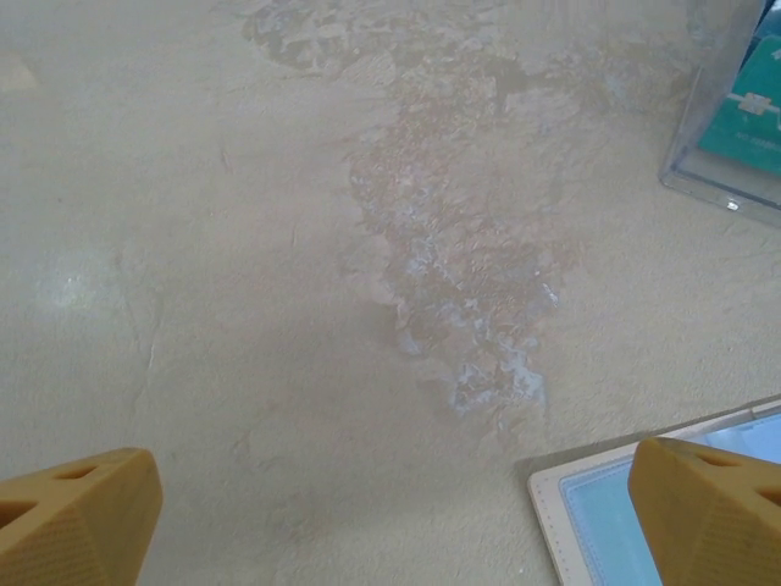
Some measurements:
To center the teal credit card seen at <745, 131> on the tool axis, the gripper moves 6.9in to the right and 1.6in up.
The fingertips would draw level with the teal credit card seen at <745, 131> after a forward move of 6.9in.
